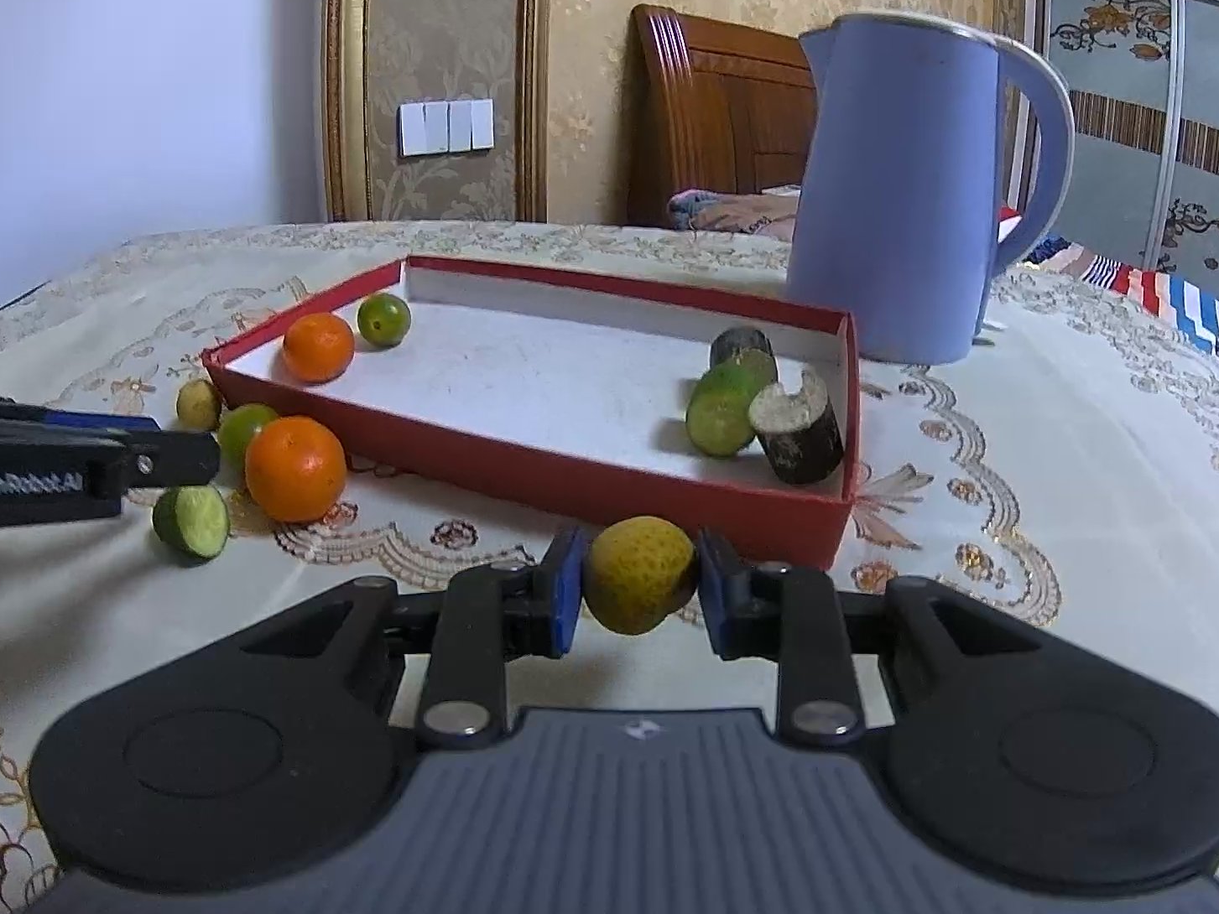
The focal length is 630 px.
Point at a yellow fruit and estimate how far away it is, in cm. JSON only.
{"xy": [639, 583], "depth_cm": 12.4}
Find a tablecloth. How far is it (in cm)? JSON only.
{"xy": [1034, 442], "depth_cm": 30.2}
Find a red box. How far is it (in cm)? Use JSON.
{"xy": [573, 480], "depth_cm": 22.6}
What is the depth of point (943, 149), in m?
0.342
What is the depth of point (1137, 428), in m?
0.319
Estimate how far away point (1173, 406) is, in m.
0.349
